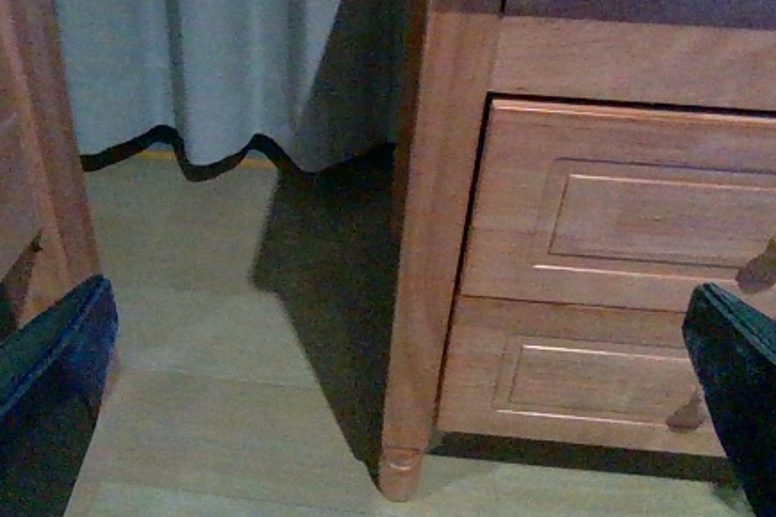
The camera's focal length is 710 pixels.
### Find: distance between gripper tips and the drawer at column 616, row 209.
0.35 m

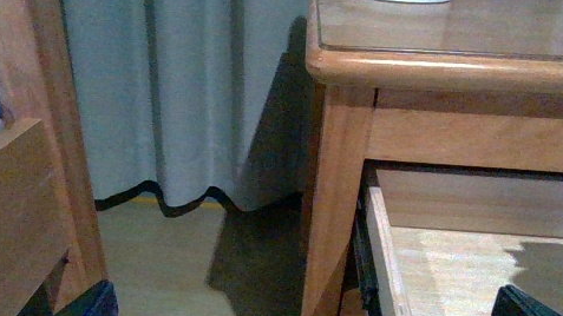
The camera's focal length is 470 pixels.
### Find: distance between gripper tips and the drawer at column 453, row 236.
0.35 m

